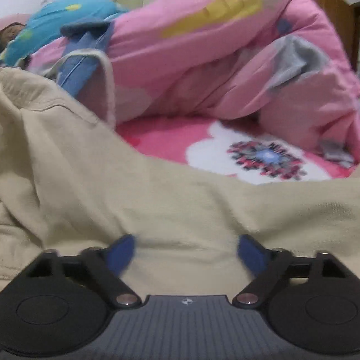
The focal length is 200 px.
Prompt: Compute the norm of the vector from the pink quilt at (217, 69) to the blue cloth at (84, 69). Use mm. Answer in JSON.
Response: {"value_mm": 267}

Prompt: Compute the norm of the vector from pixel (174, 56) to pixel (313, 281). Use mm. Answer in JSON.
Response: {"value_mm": 372}

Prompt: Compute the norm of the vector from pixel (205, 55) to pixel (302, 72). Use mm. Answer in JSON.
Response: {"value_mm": 192}

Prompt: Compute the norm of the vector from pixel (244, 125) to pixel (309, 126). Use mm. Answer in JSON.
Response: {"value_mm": 138}

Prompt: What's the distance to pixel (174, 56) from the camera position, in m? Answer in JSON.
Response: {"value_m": 0.319}

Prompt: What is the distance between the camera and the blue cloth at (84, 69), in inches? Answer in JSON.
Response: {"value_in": 10.0}

